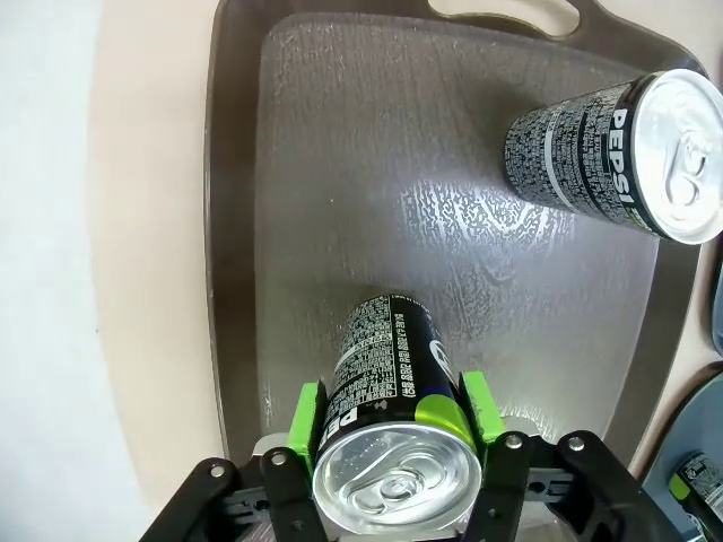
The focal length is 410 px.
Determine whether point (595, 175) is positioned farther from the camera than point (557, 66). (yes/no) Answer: no
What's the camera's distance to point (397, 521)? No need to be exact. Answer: 11cm
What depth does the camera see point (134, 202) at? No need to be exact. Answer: 21cm
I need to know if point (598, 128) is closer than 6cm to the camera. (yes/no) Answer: no
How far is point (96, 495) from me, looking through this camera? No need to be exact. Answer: 28cm
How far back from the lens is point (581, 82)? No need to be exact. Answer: 19cm
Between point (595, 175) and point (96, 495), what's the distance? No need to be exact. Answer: 42cm
